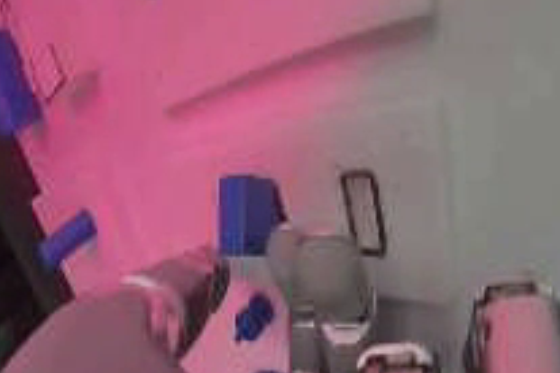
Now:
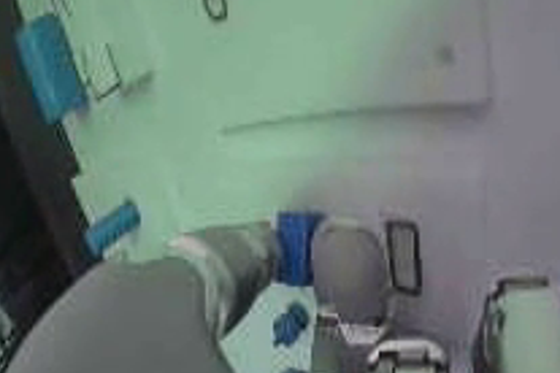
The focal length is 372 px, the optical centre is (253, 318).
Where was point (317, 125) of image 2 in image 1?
[259, 85]
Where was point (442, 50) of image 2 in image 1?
out of view
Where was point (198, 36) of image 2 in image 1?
[135, 14]
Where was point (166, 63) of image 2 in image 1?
[107, 51]
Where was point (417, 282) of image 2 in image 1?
[381, 241]
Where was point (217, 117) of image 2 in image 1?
[160, 98]
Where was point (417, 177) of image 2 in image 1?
[368, 118]
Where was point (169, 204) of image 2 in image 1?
[121, 204]
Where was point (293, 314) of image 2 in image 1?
[257, 309]
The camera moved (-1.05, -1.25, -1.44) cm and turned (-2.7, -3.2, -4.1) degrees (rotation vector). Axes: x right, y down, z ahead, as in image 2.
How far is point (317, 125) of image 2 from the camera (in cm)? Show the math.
Same point in image 1: (259, 85)
Lens distortion: too large to triangulate
Depth ≈ 13.2 cm
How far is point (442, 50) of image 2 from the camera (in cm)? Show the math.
Same point in image 1: out of view, so can't triangulate
Depth ≈ 8.2 cm
